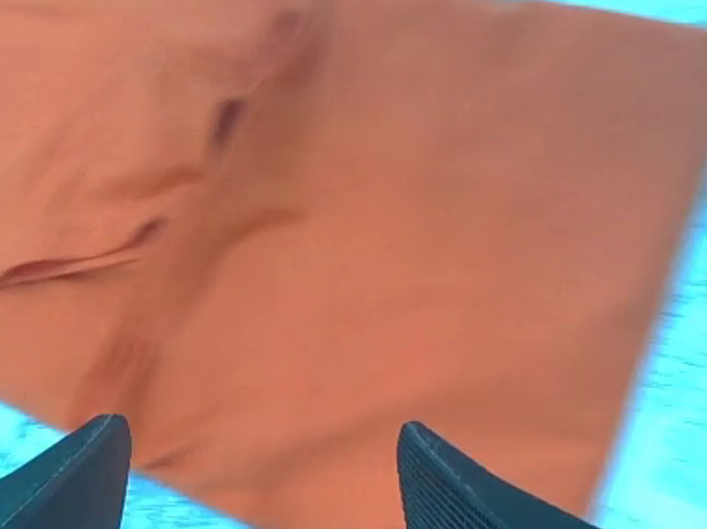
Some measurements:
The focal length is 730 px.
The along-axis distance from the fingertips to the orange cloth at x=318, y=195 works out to 15.6 centimeters.
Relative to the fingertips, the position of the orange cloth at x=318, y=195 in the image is higher.
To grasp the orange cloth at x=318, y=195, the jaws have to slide right.
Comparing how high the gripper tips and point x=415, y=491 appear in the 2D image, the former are higher.
